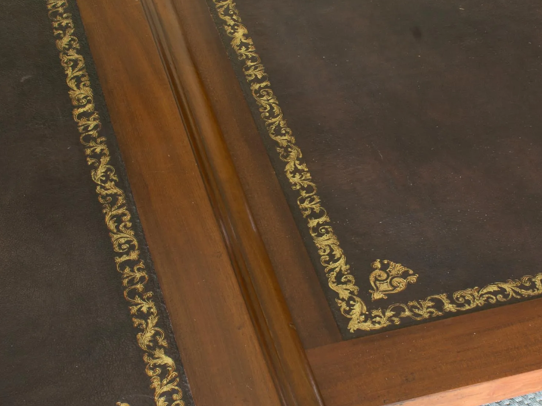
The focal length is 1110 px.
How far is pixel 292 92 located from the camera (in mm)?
1090

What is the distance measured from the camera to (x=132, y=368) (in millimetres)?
775

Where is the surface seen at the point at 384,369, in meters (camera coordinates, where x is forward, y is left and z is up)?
(0.85, -0.09, -0.13)

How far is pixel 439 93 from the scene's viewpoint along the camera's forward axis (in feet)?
3.54

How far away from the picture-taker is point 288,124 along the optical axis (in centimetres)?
106

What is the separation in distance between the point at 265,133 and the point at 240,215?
0.14 m

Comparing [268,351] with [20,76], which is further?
[20,76]

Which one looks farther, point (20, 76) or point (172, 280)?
point (20, 76)

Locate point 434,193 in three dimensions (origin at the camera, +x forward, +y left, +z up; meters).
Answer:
(0.98, -0.15, 0.01)

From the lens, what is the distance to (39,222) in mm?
879

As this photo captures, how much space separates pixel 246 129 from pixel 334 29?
0.59ft

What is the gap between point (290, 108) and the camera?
1074 mm

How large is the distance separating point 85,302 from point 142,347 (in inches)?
2.4

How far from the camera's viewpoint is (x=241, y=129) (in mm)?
1049

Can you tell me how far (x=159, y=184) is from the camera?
907 millimetres

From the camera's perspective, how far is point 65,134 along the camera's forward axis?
0.95m

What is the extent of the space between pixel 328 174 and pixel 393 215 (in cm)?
8

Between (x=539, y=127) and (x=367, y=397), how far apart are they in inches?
13.9

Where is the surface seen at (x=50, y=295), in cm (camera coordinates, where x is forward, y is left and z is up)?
(82, 16, -7)

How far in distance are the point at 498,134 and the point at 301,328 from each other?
0.96ft
